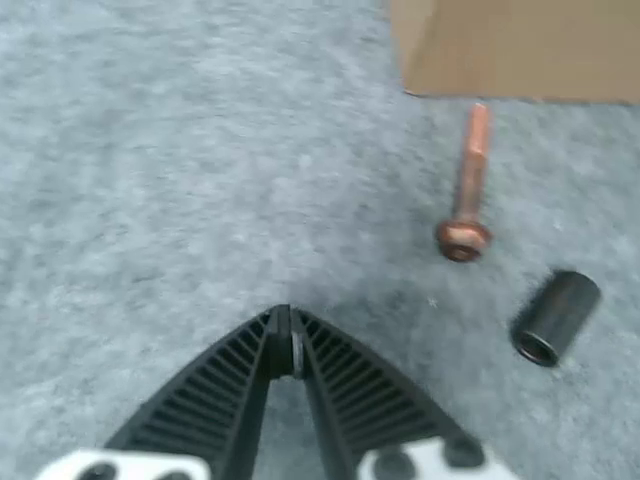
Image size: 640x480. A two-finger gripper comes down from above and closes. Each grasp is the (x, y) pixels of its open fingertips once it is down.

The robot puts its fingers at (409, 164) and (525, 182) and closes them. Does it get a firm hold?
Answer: Yes

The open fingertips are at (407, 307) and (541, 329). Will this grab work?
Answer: No

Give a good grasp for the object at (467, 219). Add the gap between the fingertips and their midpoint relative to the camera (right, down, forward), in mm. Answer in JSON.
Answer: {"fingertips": [[403, 180], [528, 213]], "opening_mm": 55, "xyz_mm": [62, -18, 188]}

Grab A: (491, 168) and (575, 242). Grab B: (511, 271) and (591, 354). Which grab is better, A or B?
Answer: B

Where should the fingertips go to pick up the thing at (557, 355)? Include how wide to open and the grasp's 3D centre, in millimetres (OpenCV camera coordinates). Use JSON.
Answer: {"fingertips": [[506, 281], [592, 354]], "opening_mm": 41, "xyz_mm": [89, 30, 174]}

